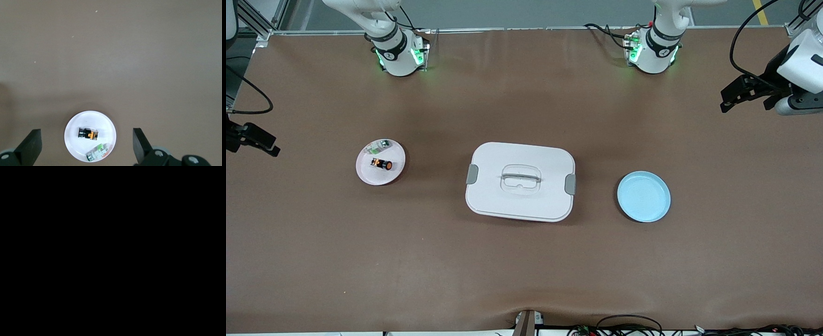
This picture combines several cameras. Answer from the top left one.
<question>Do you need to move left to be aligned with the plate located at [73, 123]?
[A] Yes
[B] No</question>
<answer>[A] Yes</answer>
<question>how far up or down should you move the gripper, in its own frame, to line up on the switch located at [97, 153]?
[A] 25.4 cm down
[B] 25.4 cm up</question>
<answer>[A] 25.4 cm down</answer>
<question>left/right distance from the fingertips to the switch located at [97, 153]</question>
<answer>1.4 cm right</answer>
